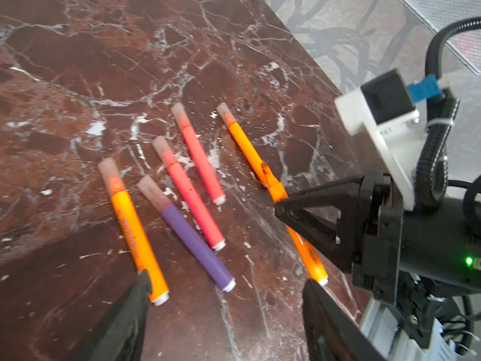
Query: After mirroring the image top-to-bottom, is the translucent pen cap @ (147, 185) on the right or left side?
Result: Left
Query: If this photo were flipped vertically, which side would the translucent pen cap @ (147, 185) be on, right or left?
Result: Left
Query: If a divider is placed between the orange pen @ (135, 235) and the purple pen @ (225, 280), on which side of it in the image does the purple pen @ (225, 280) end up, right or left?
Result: Right
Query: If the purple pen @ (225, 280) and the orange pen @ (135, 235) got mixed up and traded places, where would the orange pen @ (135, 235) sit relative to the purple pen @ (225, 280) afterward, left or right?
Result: Right
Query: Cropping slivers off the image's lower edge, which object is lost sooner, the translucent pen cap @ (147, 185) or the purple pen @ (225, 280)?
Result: The purple pen
